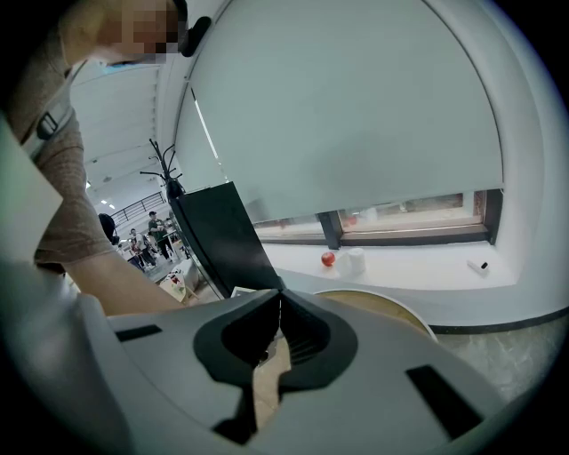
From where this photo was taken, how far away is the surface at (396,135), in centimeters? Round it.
Looks like 35 centimeters.
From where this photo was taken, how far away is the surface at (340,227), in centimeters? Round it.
Looks like 85 centimeters.
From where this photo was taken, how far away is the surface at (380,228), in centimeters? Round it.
Looks like 74 centimeters.
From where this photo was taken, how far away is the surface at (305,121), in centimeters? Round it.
Looks like 54 centimeters.
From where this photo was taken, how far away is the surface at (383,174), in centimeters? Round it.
Looks like 45 centimeters.
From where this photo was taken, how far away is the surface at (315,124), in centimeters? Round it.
Looks like 52 centimeters.
